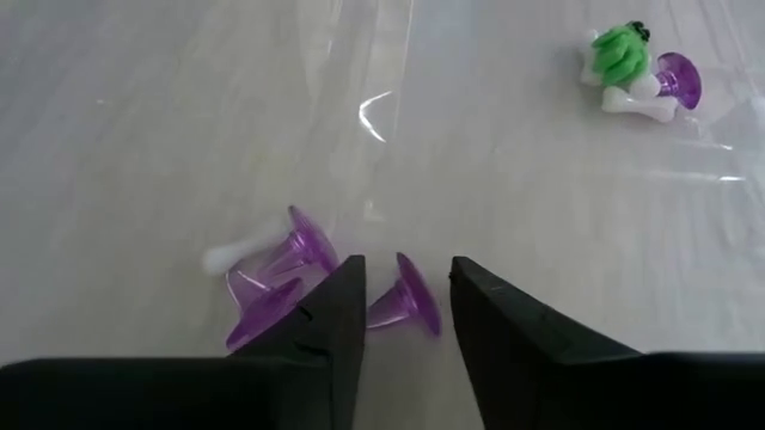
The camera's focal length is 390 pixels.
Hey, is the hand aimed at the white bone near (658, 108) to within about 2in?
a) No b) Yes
a)
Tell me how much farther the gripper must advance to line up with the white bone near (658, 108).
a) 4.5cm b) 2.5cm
a)
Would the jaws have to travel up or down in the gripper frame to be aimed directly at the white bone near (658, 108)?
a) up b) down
a)
